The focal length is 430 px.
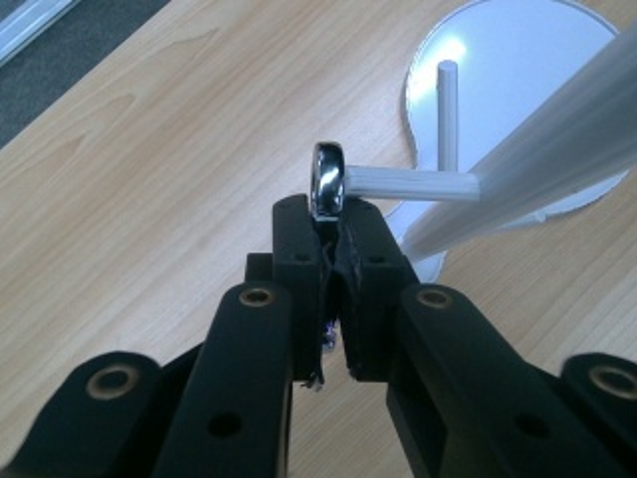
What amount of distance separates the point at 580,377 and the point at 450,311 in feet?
0.067

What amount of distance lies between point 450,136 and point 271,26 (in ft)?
0.760

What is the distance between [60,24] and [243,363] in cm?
133.9

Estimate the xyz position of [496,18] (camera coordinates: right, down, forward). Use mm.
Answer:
(131, -162, 324)

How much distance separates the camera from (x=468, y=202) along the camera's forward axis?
0.131 m

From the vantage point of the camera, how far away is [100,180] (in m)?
0.321

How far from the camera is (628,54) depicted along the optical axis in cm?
7.9

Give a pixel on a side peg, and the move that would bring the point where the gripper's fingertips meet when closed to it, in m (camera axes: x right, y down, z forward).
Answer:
(411,184), offset (0.024, -0.009, -0.001)

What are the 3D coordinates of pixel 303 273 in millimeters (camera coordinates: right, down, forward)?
(-3, 7, 86)

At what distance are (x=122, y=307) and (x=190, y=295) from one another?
0.051m

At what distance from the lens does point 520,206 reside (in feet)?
0.391

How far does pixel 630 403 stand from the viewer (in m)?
0.059

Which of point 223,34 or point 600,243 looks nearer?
point 600,243

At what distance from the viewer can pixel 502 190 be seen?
0.389ft

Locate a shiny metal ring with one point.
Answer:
[327,180]

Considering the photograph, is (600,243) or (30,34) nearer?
(600,243)

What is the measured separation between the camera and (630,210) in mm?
318

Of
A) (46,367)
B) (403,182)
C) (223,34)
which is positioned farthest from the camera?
(223,34)

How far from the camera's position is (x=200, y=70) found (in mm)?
334
